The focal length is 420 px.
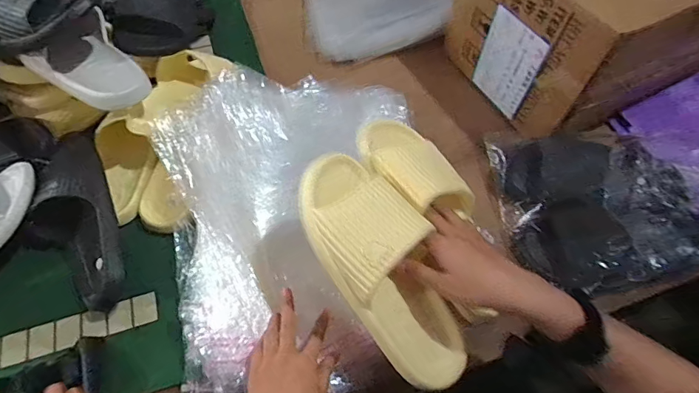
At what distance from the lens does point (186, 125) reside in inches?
21.72

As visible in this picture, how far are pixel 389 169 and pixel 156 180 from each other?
1.154 feet

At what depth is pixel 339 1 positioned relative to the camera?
85.2cm

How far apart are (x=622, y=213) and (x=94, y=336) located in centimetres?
70.4

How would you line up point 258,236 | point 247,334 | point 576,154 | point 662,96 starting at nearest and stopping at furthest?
point 247,334 → point 258,236 → point 576,154 → point 662,96

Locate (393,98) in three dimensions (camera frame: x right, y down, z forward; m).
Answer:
(0.072, -0.162, 0.692)

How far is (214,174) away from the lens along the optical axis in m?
0.555

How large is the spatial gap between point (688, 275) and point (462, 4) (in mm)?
519

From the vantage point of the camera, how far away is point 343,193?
44.3 centimetres

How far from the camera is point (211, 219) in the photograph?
52.9cm

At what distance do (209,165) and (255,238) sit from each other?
11.5 cm

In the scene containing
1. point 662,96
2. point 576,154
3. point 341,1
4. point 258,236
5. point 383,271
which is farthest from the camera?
point 341,1

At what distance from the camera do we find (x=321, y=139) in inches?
25.45

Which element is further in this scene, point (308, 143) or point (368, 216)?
point (308, 143)

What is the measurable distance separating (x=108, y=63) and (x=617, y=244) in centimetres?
71.5

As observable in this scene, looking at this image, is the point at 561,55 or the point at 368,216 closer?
the point at 368,216

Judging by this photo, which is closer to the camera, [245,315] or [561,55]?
[245,315]

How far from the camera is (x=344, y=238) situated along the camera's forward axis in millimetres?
409

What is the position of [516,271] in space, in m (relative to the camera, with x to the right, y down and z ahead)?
(0.156, 0.070, 0.397)

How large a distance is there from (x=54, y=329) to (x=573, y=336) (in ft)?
1.929

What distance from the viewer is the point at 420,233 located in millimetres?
427

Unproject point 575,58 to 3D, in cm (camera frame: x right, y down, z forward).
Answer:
(30.3, -18.5, 56.3)

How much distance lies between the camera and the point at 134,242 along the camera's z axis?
586 mm
